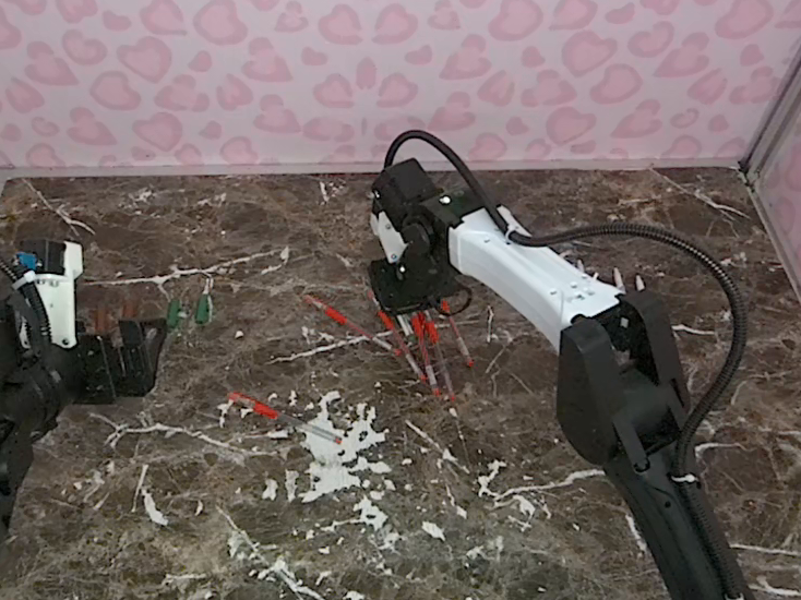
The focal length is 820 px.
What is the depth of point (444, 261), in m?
0.817
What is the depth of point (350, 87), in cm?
116.5
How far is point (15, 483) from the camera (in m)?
0.557
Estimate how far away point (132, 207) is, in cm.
119.5
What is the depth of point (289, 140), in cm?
123.4
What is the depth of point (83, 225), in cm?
117.1
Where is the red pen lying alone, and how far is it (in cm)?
(237, 396), 99.0 cm
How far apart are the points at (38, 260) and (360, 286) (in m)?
0.507
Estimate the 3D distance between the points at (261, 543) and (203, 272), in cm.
38.1
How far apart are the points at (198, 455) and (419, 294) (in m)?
0.318
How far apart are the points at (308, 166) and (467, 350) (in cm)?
37.8
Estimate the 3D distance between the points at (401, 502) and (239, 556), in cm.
18.5
